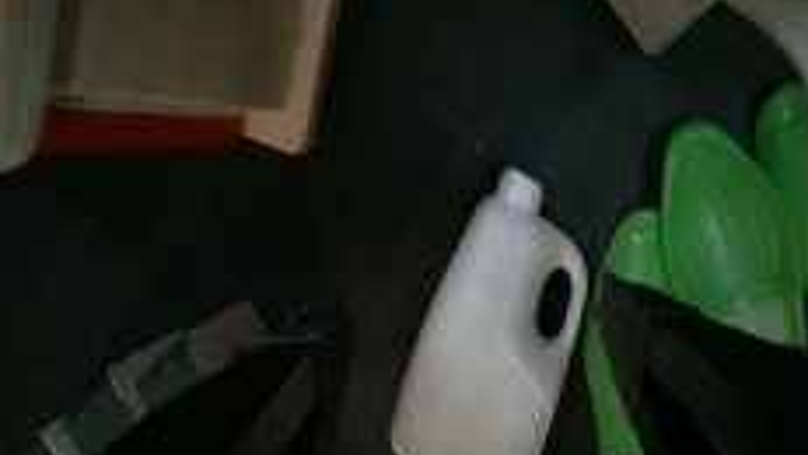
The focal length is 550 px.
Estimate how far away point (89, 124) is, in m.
0.11
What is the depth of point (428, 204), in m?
0.17
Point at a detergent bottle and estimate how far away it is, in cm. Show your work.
Pixel: (487, 355)
Edge pixels: (427, 318), (567, 365)
Span in the image = √((567 - 427)² + (365 - 318)²) = 148 px
Actual span ≈ 4.0 cm
Distance from the camera = focal length × actual span / span in the image = 550 × 4.0 / 148 = 14.9 cm
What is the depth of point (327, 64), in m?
0.17
